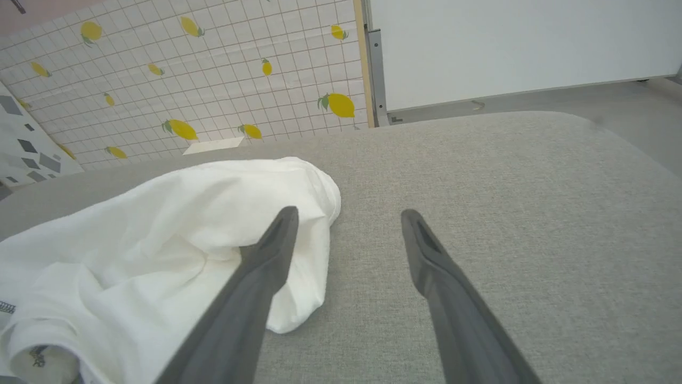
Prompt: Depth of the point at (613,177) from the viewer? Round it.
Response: 10in

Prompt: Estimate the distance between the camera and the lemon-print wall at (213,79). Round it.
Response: 33in

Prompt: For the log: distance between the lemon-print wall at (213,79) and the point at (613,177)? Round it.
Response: 38in

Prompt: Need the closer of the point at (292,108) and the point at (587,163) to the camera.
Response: The point at (587,163)

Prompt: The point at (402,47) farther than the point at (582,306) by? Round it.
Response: 29in

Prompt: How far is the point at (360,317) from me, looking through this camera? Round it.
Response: 7in

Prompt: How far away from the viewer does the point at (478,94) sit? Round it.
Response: 40in

